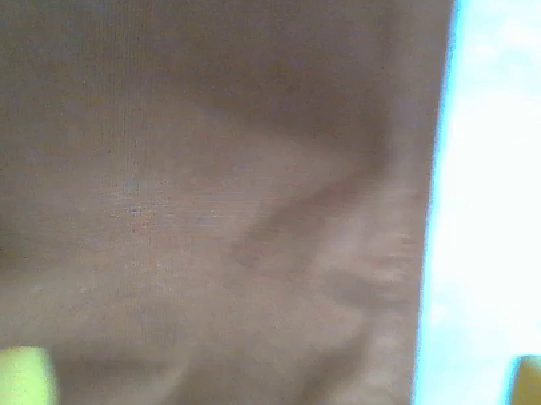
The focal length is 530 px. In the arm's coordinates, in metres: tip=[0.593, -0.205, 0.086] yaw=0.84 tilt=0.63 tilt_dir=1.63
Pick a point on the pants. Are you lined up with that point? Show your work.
Pants: pixel (152, 195)
Where the gripper would land if lowered vertically: (177, 297)
Error right in the image: about -0.008 m
Error up in the image: about 0.031 m
Image right, in the arm's axes = (cos(yaw), sin(yaw)) = (cos(0.84), sin(0.84)) = (0.667, 0.745)
Image up, in the arm's axes = (-sin(yaw), cos(yaw)) = (-0.745, 0.667)
Move = error right * image right + error up * image up = -0.008 * (0.667, 0.745) + 0.031 * (-0.745, 0.667) = (-0.028, 0.015) m
New position = tip + move = (0.593, -0.205) + (-0.028, 0.015) = (0.565, -0.190) m
Distance to move = sqrt((-0.028)^2 + 0.015^2) = 0.032 m
Lined up (within 0.02 m)? 0.032 >= 0.02, so no
